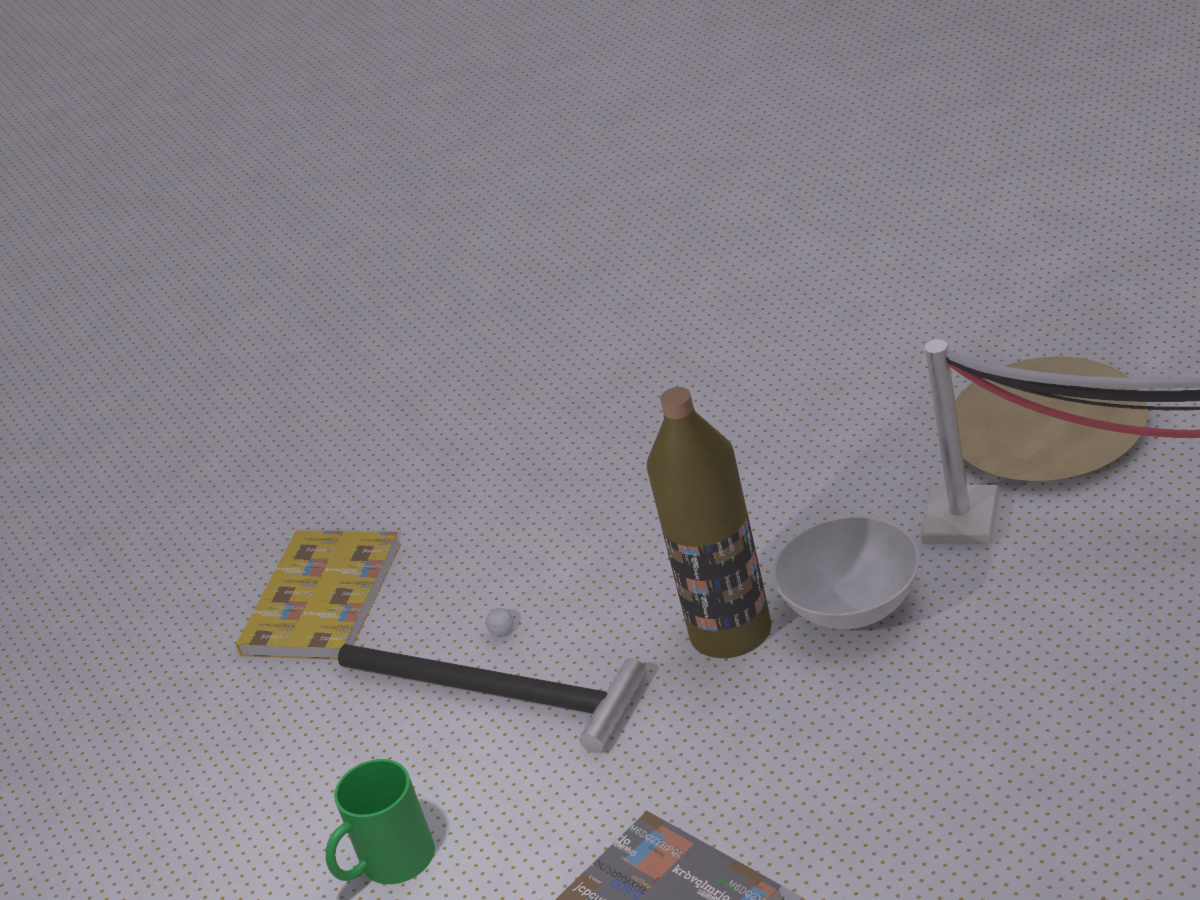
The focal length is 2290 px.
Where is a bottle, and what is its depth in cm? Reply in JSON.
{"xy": [707, 532], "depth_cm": 225.9}
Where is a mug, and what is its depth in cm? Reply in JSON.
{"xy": [380, 824], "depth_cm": 216.3}
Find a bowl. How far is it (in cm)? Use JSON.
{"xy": [846, 571], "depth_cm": 241.9}
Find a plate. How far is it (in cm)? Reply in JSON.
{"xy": [1039, 437], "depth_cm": 252.9}
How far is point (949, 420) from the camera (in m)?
2.360
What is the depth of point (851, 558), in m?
2.420
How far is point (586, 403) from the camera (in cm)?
276.0
